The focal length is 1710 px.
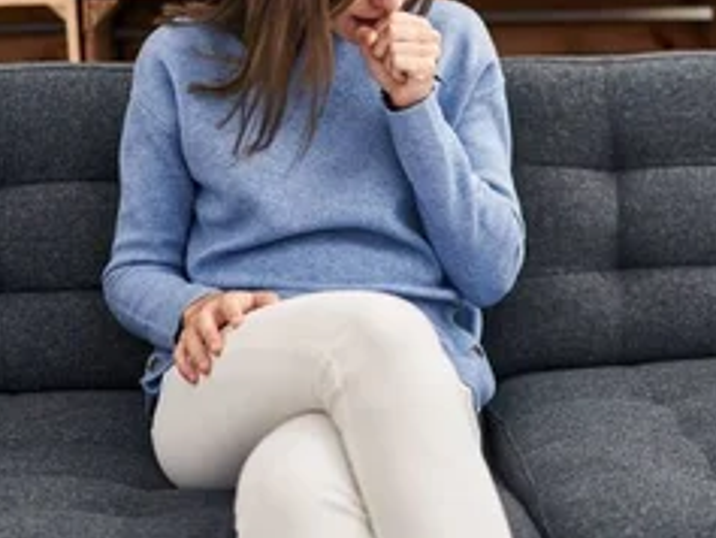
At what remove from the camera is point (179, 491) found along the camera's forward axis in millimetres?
1689

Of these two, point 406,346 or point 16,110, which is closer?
point 406,346

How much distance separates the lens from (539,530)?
159cm

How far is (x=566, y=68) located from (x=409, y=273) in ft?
1.40

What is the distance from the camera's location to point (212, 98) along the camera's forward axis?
179 centimetres

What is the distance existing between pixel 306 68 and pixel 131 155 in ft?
0.69

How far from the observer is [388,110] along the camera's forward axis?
1.72 meters

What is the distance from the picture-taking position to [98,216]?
6.58ft

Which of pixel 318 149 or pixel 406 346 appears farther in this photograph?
pixel 318 149

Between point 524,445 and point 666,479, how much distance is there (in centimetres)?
20

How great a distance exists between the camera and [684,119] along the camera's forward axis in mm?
2057

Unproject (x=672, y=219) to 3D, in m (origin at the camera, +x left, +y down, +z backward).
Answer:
(-0.38, -0.06, -2.03)

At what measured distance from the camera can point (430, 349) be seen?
59.0 inches

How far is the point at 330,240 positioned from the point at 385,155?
107mm

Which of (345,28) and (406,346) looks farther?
(345,28)

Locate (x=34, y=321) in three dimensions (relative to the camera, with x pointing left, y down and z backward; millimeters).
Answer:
(363, 60, -2000)

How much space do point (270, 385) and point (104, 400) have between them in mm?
459

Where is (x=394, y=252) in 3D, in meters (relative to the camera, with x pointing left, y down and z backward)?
(-0.04, -0.02, -1.80)

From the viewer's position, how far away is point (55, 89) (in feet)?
6.64

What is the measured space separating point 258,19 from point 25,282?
0.45 m

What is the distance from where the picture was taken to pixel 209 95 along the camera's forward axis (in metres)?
1.79
